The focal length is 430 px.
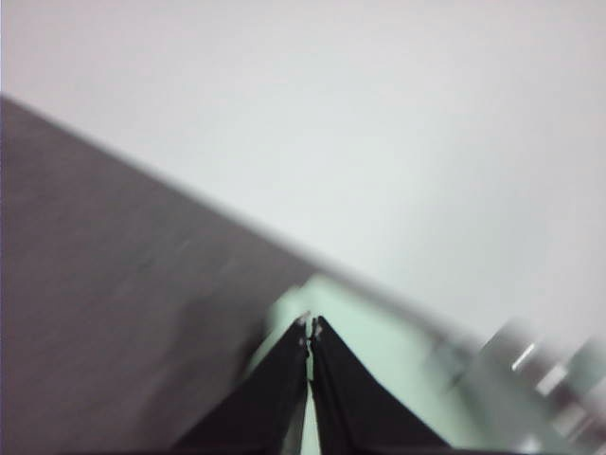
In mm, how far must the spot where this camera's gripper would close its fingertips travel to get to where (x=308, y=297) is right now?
273

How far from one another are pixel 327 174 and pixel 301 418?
65.0 centimetres

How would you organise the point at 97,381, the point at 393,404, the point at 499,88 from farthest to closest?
the point at 499,88
the point at 97,381
the point at 393,404

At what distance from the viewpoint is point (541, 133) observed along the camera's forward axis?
2.473 ft

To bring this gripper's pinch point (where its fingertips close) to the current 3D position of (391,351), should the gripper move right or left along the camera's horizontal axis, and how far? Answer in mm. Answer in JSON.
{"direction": "right", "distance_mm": 70}

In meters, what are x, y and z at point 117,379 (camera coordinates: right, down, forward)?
(-0.136, 0.107, 0.306)

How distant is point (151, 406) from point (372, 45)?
1.925 feet

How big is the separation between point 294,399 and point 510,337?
0.38 m

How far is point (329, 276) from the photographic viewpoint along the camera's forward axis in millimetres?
717

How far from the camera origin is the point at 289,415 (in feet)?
0.28

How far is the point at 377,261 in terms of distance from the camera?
2.671 ft

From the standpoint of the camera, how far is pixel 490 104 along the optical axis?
2.380 feet

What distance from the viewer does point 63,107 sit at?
648 mm

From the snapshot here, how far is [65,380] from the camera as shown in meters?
0.28

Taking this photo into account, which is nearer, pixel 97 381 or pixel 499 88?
pixel 97 381

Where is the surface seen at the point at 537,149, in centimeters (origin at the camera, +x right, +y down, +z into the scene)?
(40.1, -13.9, 76.4)

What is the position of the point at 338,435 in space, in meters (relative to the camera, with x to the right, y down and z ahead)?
(0.005, 0.036, 0.075)

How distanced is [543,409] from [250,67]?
1.881ft

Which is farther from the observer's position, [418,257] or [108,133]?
[418,257]

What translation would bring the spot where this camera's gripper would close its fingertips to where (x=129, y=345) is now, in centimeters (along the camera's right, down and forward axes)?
(-14.3, 6.3, 21.6)

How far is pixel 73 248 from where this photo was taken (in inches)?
15.95

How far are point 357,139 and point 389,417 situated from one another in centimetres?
67.8

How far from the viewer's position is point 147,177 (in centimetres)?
65.1

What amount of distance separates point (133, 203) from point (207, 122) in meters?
0.20

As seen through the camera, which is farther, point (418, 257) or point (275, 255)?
point (418, 257)

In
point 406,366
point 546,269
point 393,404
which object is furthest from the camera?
point 546,269

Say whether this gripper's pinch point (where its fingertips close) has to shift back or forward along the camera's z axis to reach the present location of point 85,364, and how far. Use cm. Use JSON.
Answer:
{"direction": "forward", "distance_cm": 17.8}
